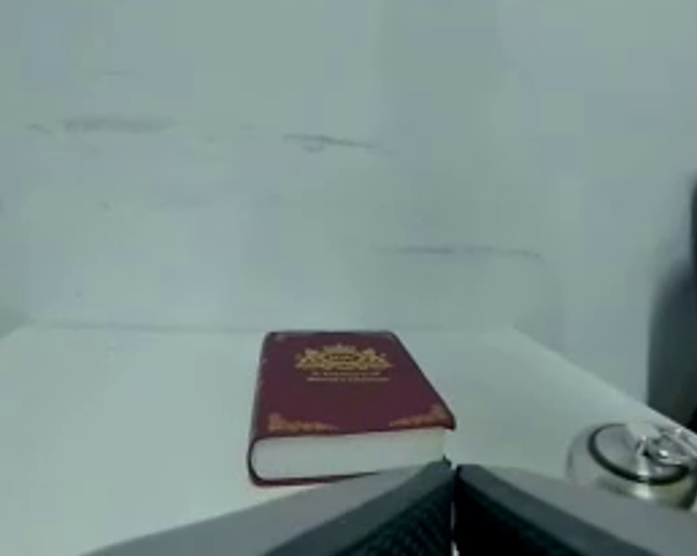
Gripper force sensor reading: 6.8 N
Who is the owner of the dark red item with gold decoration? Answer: The photograph does not reveal who owns it.
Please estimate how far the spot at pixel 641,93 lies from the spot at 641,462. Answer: The real-world distance between the spot at pixel 641,93 and the spot at 641,462 is approximately 866 millimeters.
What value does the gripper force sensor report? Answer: 6.8 N
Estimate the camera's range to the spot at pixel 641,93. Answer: In camera coordinates, the spot at pixel 641,93 has a depth of 656 millimeters.
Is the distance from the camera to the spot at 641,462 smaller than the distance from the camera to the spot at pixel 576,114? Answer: Yes
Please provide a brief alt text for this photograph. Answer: Dark red book before a robotic gripper
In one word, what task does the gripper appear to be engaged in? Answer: Grasping
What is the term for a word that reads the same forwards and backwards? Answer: Such a word is called a palindrome.
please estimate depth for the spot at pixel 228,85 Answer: The distance from the camera to the spot at pixel 228,85 comes out to 550 millimeters.
